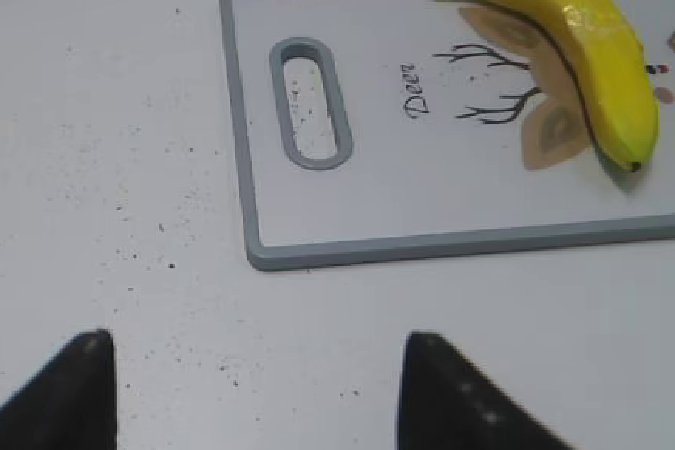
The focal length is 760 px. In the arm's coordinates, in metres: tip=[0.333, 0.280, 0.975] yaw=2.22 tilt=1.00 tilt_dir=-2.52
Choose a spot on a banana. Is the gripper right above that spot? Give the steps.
Banana: pixel (581, 17)
Where the gripper would land: below the image
Error right in the image ≈ 0.201 m
Error up in the image ≈ 0.304 m
Image right, in the arm's axes = (cos(yaw), sin(yaw)) = (cos(2.22), sin(2.22)) = (-0.605, 0.797)
Image up, in the arm's axes = (-sin(yaw), cos(yaw)) = (-0.797, -0.605)
Move = error right * image right + error up * image up = 0.201 * (-0.605, 0.797) + 0.304 * (-0.797, -0.605) = (-0.364, -0.024) m
Goal = tip + move = (0.333, 0.280) + (-0.364, -0.024) = (-0.031, 0.256) m
Distance to move = sqrt((-0.364)^2 + (-0.024)^2) = 0.365 m
Lined up (within 0.02 m)? 0.365 >= 0.02, so no
